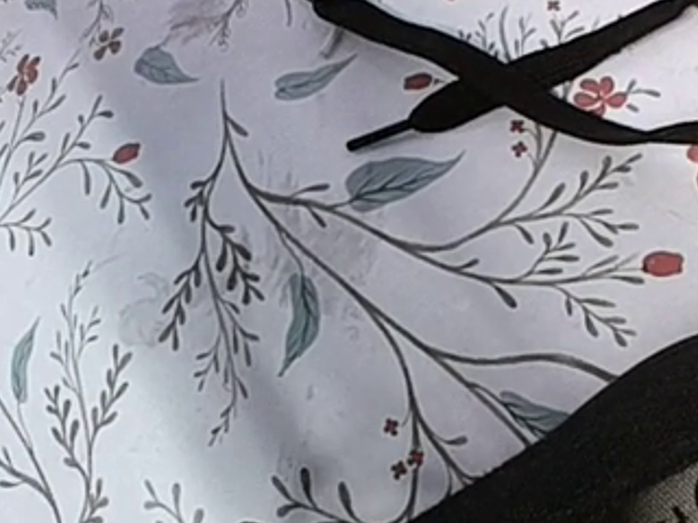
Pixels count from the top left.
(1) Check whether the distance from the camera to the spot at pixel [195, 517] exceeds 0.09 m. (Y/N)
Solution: Y
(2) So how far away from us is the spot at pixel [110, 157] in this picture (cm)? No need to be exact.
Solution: 24 cm
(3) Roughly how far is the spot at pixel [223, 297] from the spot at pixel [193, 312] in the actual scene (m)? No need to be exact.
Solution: 0.01 m
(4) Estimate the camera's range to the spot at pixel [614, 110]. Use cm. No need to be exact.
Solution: 18 cm
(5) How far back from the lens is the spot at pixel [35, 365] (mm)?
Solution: 227 mm
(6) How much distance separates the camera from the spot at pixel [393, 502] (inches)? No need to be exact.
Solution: 7 in
